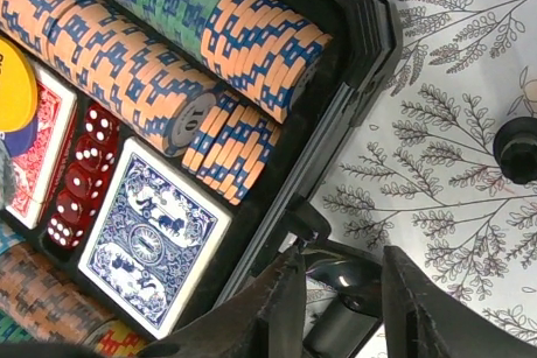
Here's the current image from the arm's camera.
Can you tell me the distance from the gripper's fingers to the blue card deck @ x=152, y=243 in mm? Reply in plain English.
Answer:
Looks like 140 millimetres.
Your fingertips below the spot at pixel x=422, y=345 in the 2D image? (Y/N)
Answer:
N.
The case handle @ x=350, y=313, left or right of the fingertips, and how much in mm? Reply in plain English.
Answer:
Something like 3 millimetres right.
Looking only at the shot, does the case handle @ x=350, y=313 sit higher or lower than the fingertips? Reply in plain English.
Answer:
In the shot, the case handle @ x=350, y=313 appears lower than the fingertips.
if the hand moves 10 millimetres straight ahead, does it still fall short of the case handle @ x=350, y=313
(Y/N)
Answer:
Y
